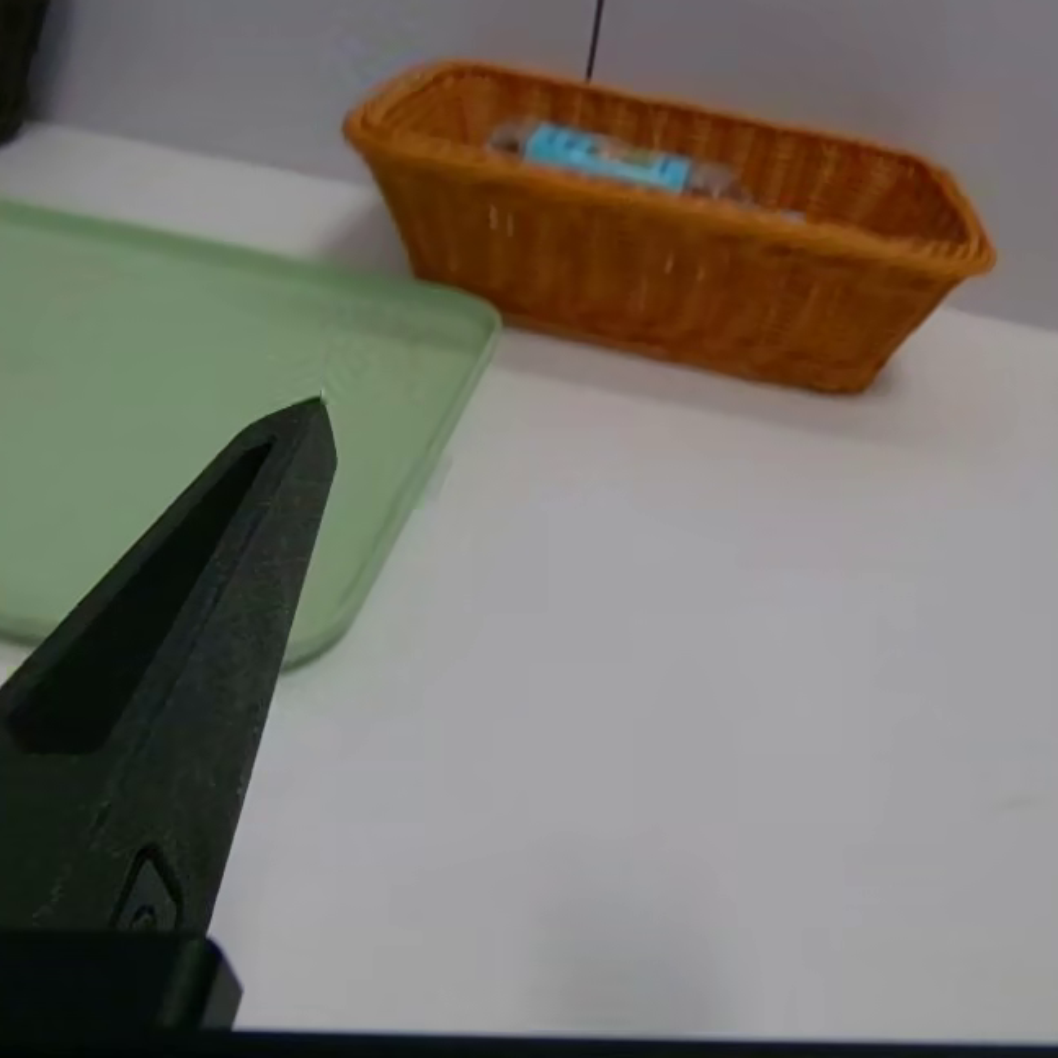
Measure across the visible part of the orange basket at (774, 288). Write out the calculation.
Actual span ~ 25.3 cm
Edges: (370, 168), (950, 290)
Apparent span = sqrt((950 - 370)**2 + (290 - 168)**2) = 593 px
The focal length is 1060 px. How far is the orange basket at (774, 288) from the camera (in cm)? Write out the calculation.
Depth = focal length * actual span / apparent span = 1060 * 25.3 / 593 = 45.2 cm
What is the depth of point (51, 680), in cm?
7.8
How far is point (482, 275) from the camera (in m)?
0.494
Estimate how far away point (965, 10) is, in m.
0.574
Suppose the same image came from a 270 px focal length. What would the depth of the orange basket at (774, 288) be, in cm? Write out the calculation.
Depth = focal length * actual span / apparent span = 270 * 25.3 / 593 = 11.5 cm
